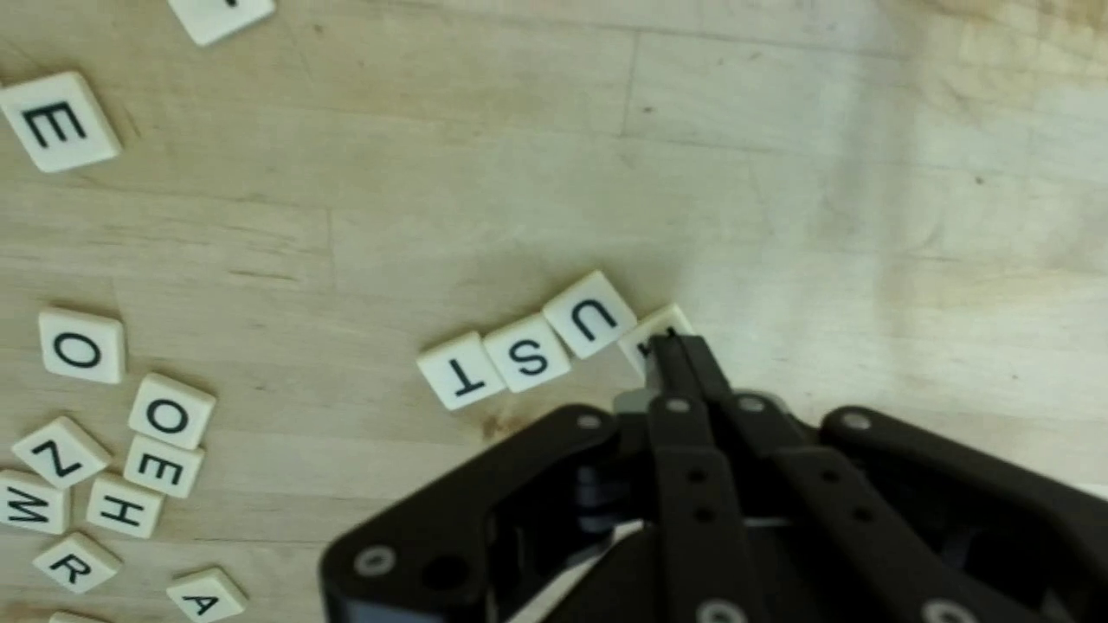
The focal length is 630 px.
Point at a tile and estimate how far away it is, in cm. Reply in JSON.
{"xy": [52, 106], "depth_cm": 13.8}
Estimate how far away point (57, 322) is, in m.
0.162
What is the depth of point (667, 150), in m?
0.150
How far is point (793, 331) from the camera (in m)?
0.173
